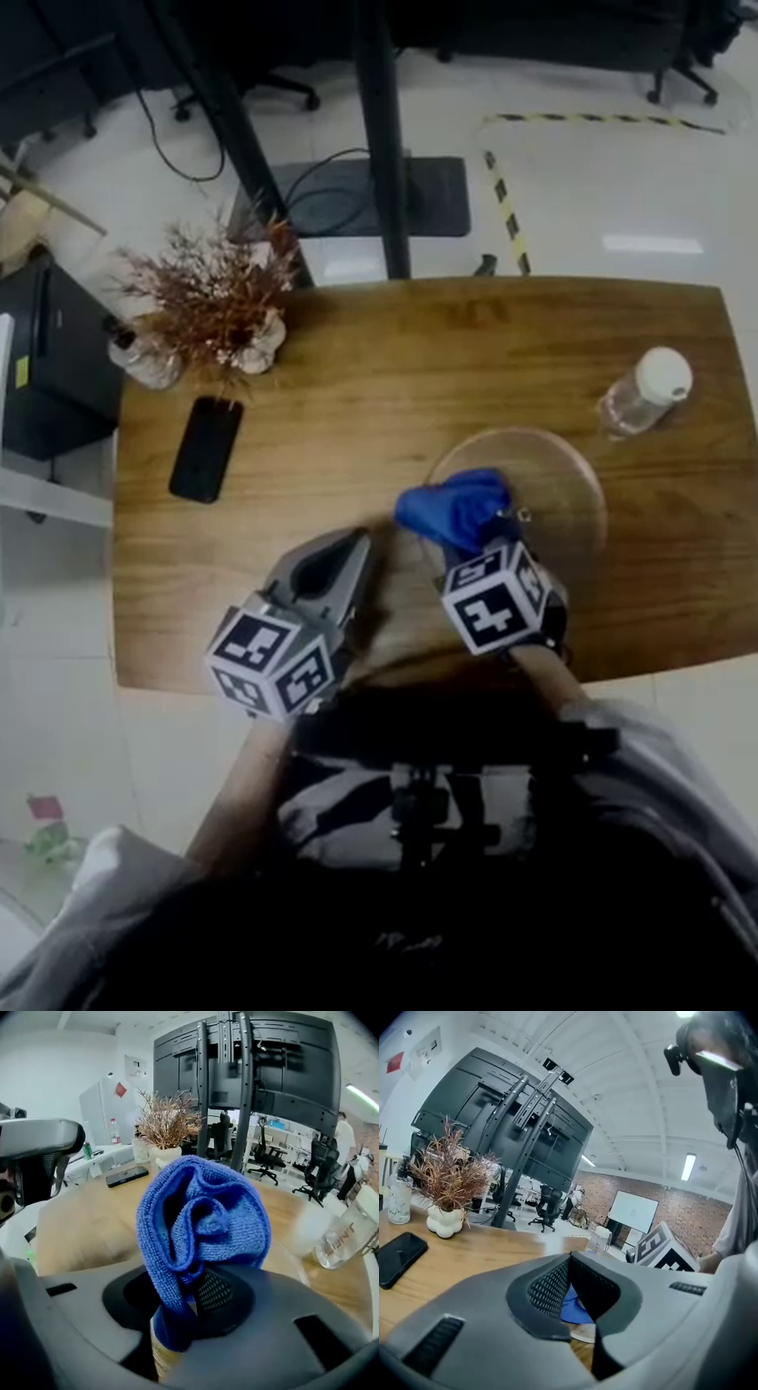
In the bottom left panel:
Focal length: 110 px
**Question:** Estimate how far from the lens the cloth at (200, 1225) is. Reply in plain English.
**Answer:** By my estimate, the cloth at (200, 1225) is 3.0 inches from the camera.

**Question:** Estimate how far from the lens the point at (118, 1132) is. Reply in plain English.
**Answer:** By my estimate, the point at (118, 1132) is 26.1 inches from the camera.

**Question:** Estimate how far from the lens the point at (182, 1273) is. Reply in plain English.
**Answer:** By my estimate, the point at (182, 1273) is 2.8 inches from the camera.

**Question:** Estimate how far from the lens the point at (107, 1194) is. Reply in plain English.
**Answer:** By my estimate, the point at (107, 1194) is 11.1 inches from the camera.

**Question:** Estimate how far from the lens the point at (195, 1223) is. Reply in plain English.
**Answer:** By my estimate, the point at (195, 1223) is 3.1 inches from the camera.

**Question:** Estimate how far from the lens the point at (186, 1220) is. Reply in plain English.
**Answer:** By my estimate, the point at (186, 1220) is 2.8 inches from the camera.

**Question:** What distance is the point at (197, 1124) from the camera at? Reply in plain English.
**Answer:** The photo places the point at (197, 1124) at a depth of 13.3 inches.

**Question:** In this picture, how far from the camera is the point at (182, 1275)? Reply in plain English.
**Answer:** The camera sees the point at (182, 1275) at a depth of 2.9 inches.

